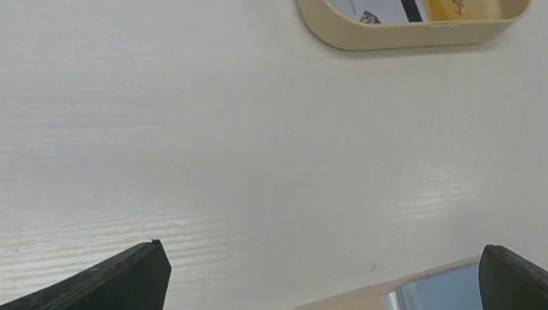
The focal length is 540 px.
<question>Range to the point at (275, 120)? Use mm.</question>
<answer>372 mm.</answer>
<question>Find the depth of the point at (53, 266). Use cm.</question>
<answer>31.3 cm.</answer>
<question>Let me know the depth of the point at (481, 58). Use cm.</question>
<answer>43.4 cm.</answer>
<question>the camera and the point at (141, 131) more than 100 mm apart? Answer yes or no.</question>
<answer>Yes.</answer>
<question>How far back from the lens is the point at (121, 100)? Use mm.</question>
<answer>351 mm.</answer>
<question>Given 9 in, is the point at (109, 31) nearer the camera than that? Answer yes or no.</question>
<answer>No.</answer>
